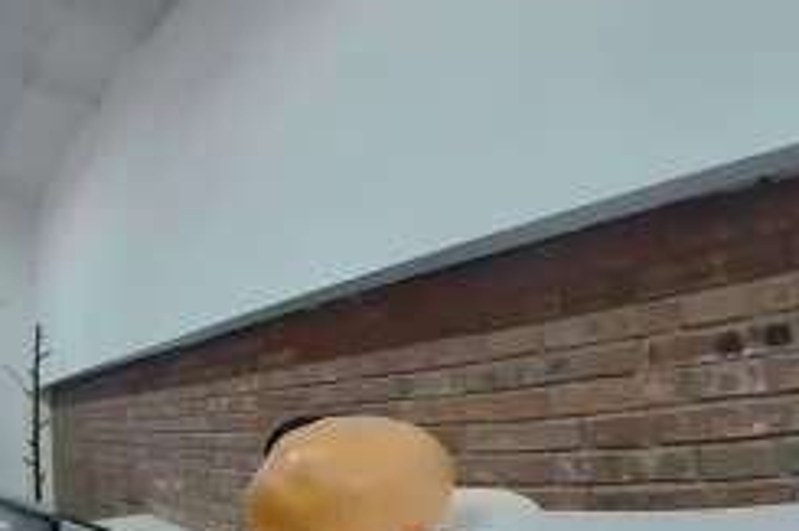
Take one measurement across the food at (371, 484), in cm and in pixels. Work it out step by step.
Real size: about 9.1 cm
Endpoints: (247, 496), (454, 477)
Size in pixels = sqrt((454 - 247)^2 + (496 - 477)^2) = 208 px
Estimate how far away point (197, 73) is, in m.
1.656
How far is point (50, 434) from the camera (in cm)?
327.9
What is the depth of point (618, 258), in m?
0.802
